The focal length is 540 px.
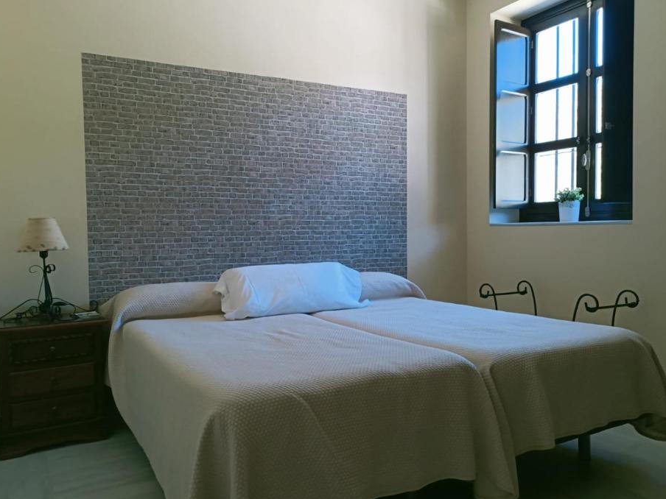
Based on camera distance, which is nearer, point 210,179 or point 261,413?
point 261,413

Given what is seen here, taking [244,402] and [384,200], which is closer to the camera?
[244,402]

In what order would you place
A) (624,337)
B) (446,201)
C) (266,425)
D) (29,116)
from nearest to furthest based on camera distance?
(266,425), (624,337), (29,116), (446,201)

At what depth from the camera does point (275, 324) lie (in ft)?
9.03

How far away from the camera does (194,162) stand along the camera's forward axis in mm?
3485

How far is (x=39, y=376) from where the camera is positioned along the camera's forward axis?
273 centimetres

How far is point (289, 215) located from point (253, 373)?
85.2 inches

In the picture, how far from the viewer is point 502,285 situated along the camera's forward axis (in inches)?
171

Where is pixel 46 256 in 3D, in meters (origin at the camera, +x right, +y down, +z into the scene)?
(-1.54, 0.04, 2.86)

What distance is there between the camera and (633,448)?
2.73 metres

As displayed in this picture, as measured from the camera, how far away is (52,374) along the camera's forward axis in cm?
276

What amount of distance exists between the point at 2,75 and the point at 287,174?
1.79 meters

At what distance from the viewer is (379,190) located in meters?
4.20

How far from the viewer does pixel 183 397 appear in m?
1.76

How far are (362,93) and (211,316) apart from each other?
209 centimetres

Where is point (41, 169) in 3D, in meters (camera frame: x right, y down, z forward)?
(-1.67, -0.46, 3.06)

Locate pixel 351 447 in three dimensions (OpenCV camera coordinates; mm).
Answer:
(57, 606, 1661)

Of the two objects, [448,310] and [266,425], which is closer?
[266,425]

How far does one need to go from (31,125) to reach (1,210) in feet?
1.68

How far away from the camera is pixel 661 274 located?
3217 millimetres

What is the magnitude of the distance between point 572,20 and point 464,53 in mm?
852

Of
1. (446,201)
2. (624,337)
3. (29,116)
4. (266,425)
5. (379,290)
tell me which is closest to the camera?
(266,425)

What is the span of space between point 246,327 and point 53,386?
42.0 inches
